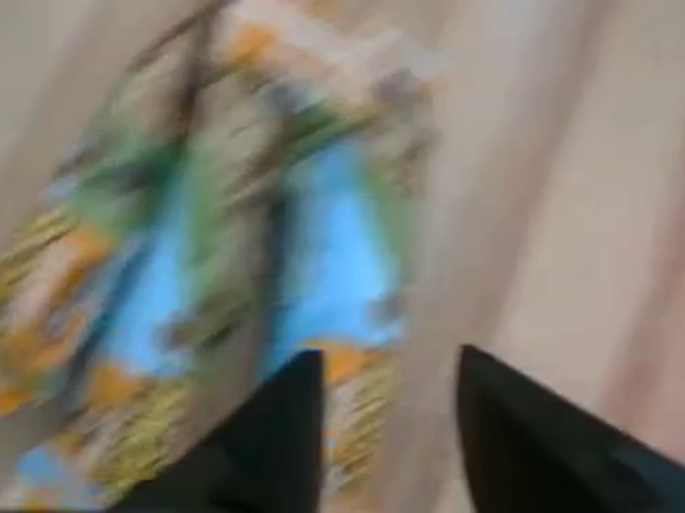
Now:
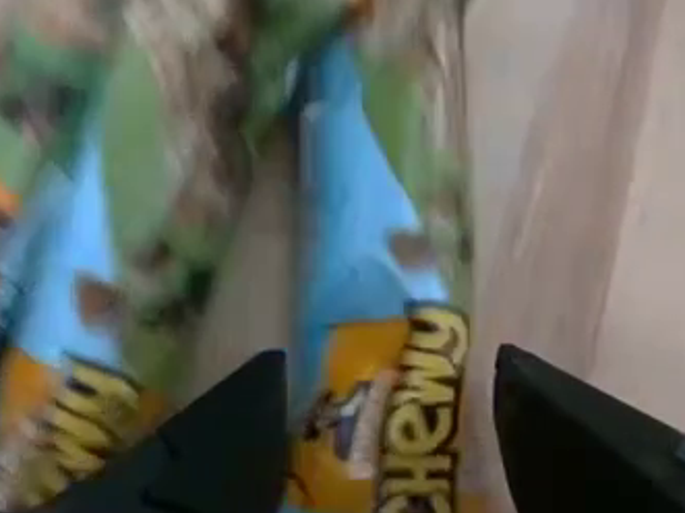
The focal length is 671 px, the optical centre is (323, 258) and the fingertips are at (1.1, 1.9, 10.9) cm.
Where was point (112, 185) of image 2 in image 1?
[182, 253]
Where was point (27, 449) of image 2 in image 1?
[114, 427]
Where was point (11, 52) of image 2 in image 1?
[109, 141]
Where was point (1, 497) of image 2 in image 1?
[94, 453]
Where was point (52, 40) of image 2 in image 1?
[140, 135]
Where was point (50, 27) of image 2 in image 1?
[139, 125]
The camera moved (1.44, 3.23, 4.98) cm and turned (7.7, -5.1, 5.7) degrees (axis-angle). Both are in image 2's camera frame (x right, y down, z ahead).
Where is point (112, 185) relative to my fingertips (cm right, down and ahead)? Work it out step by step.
In image 1: (182, 253)
Lens distortion: small
With the camera's turn undone = (182, 253) rotated by (-7.7, 5.1, -5.7) degrees = (247, 354)
Shift in y = 354 − 185 = 169 px
Pixels from centre = 354 − 258 = 96 px
Depth = (focal length × move down − pixels from centre × move ahead) / shift = (671 × 3.23 − 96 × 4.98) / 169 = (2167.33 − 478.08) / 169 = 1689.25 / 169 = 10.0 cm
Right of the camera = (x − centre x) × depth / focal length = (112 − 323) × 10.0 / 671 = -3.1 cm
Down from the camera = (y − centre y) × depth / focal length = (185 − 258) × 10.0 / 671 = -1.1 cm
From the fingertips = (right, down, depth) − fingertips = (-3.1, -1.1, 10.0) − (1.1, 1.9, 10.9) = (-4.2, -3.0, -0.9) cm
Between the fingers? no
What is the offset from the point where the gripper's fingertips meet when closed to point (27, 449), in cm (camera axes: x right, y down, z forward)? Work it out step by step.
In image 1: (114, 427)
Lens distortion: small
With the camera's turn undone = (114, 427) rotated by (-7.7, 5.1, -5.7) degrees = (193, 539)
Shift in x = 193 − 27 = 166 px
Pixels from centre = 193 − 323 = -130 px
Depth = (focal length × move right − pixels from centre × move ahead) / shift = (671 × 1.44 − (-130) × 4.98) / 166 = (966.24 − (-647.4)) / 166 = 1613.64 / 166 = 9.7 cm
Right of the camera = (x − centre x) × depth / focal length = (27 − 323) × 9.7 / 671 = -4.3 cm
Down from the camera = (y − centre y) × depth / focal length = (449 − 258) × 9.7 / 671 = 2.8 cm
From the fingertips = (right, down, depth) − fingertips = (-4.3, 2.8, 9.7) − (1.1, 1.9, 10.9) = (-5.4, 0.9, -1.2) cm
Between the fingers? no
